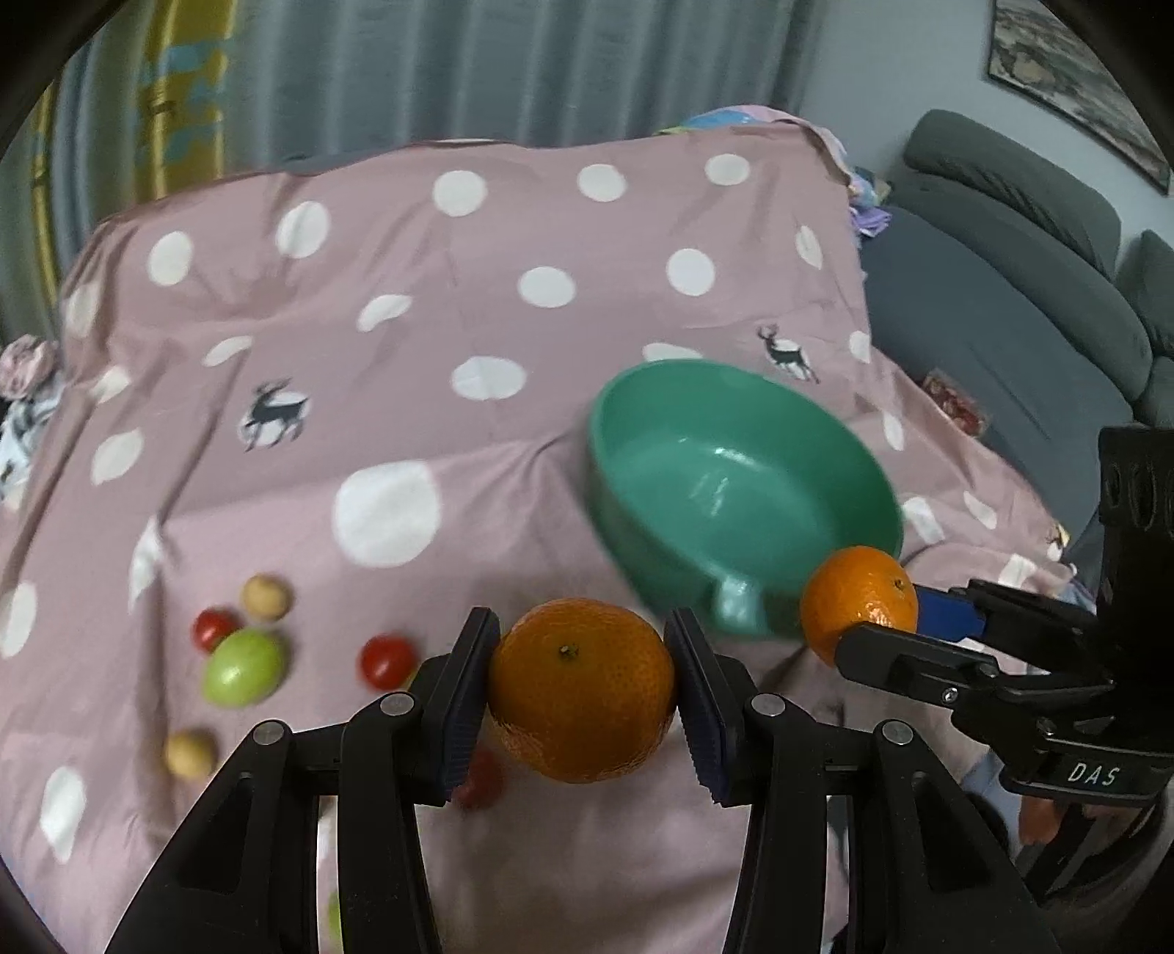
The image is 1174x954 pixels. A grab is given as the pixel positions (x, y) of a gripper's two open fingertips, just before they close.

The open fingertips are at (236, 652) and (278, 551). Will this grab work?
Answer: No

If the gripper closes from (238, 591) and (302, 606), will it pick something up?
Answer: Yes

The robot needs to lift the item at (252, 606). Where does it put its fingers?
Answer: [[239, 591], [302, 605]]

